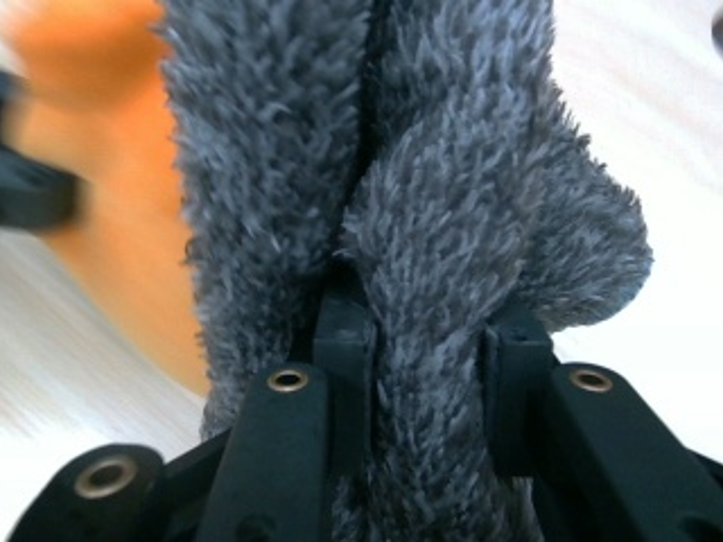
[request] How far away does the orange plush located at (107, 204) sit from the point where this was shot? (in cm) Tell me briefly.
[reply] Looks like 11.9 centimeters.
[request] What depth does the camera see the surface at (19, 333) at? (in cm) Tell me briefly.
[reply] Roughly 19.7 centimeters from the viewpoint.
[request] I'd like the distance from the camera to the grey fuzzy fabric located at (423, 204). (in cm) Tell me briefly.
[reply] 7.2 centimeters or so.
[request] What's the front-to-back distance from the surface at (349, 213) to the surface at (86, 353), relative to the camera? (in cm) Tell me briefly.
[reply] Around 11.5 centimeters, I think.
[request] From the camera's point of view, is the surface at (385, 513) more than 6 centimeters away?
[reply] yes
